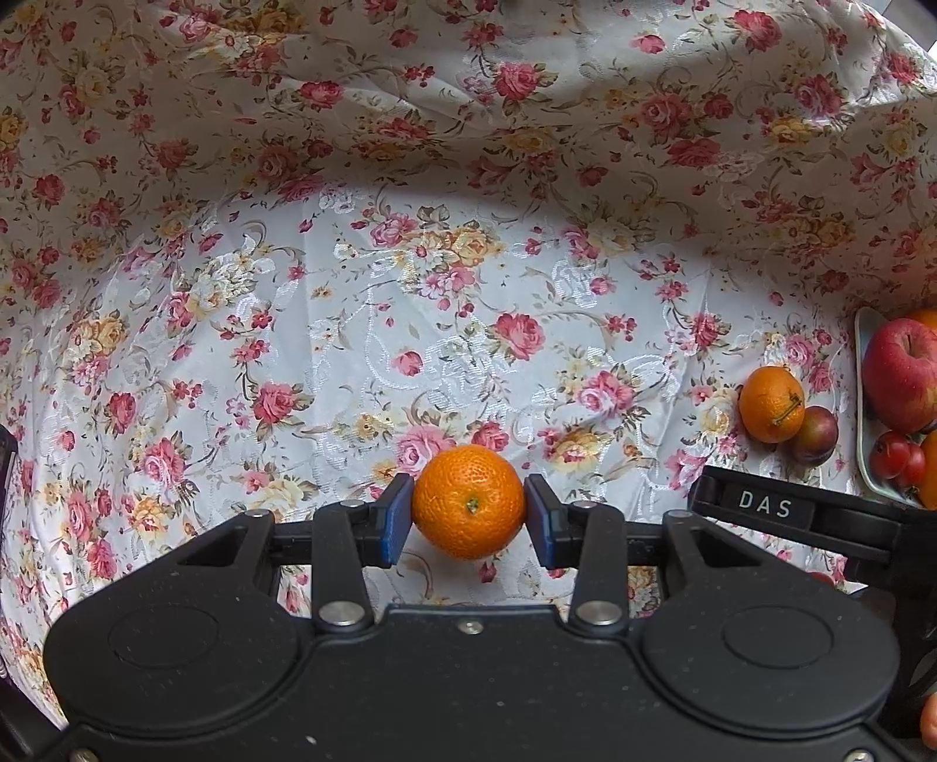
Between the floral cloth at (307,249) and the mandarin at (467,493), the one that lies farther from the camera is the floral cloth.
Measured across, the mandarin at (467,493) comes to 3.6 cm.
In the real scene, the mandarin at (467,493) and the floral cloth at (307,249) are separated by 17.5 cm, point to point.
